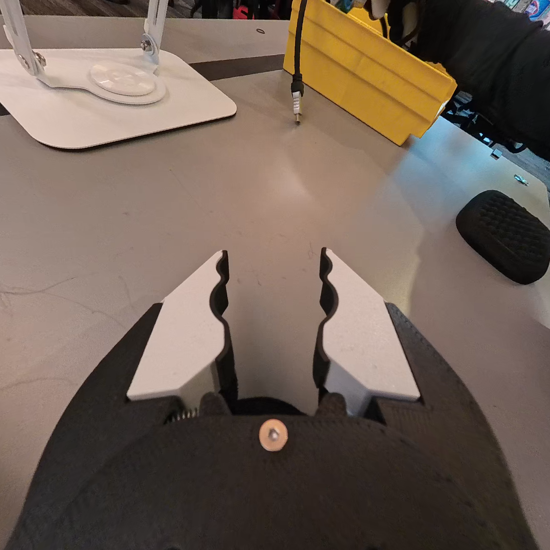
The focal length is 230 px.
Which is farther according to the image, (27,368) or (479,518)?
(27,368)

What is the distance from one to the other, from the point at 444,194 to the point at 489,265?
0.131 metres

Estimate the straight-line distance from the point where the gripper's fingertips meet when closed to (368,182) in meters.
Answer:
0.242

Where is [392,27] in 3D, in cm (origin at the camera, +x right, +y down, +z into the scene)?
(20.5, -43.4, 40.4)

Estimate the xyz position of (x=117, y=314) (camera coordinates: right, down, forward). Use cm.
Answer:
(-10.3, 2.6, 15.0)

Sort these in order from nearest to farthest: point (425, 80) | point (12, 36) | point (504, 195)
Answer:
point (12, 36) < point (425, 80) < point (504, 195)

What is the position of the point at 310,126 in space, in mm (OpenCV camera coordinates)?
(54, -228, 354)

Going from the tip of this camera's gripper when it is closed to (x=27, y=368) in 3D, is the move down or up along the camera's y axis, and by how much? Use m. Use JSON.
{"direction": "down", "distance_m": 0.066}

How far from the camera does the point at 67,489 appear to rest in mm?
45

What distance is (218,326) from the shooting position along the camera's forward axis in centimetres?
8.0

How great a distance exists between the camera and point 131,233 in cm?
18.2

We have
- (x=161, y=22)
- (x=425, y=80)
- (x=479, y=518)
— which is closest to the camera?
(x=479, y=518)

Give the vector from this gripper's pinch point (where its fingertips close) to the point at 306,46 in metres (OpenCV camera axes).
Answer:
(0.053, -0.366, 0.234)

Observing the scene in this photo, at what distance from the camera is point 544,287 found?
312 mm

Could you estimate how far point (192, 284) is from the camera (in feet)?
0.330

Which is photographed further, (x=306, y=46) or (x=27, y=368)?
(x=306, y=46)

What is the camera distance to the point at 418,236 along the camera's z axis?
0.290 m

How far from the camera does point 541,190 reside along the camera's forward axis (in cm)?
50.7

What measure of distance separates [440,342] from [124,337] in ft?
0.820

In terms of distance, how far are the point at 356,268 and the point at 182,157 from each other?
8.39 inches

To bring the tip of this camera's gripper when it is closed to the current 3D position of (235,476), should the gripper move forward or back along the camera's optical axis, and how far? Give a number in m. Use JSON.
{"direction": "back", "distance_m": 0.108}

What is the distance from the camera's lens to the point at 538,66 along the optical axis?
31.5 cm

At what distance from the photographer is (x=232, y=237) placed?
0.681 feet

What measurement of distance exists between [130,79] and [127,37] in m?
0.143

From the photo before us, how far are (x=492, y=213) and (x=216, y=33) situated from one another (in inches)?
22.20

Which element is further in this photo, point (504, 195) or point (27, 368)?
point (504, 195)

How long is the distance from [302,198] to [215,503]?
0.260 metres
